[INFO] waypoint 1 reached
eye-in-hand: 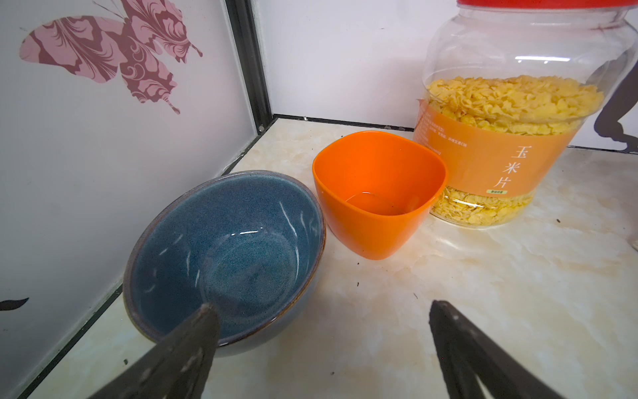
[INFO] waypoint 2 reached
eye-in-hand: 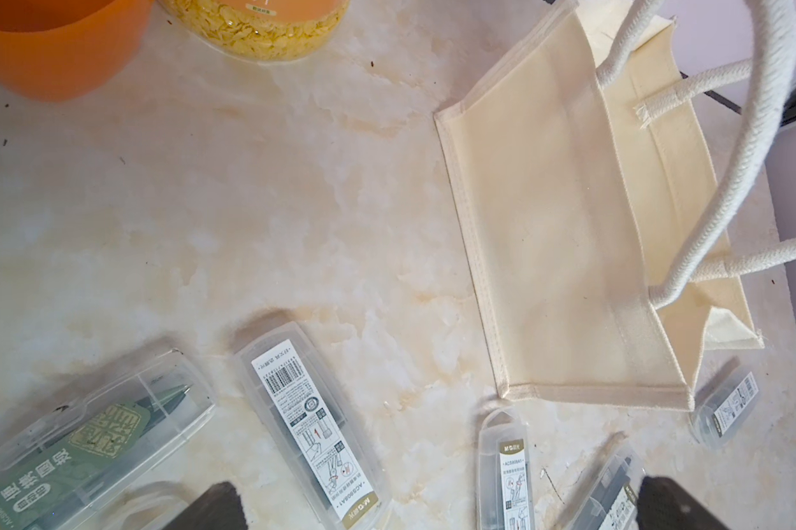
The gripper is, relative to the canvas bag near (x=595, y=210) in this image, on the left.
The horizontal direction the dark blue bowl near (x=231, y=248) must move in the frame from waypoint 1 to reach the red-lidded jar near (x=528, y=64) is right.
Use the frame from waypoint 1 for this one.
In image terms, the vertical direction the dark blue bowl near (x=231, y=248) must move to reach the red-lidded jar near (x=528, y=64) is up.
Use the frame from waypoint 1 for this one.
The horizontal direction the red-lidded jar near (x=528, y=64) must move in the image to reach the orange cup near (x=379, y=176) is left.
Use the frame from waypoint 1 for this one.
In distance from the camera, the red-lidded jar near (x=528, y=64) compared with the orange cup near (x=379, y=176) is closer.
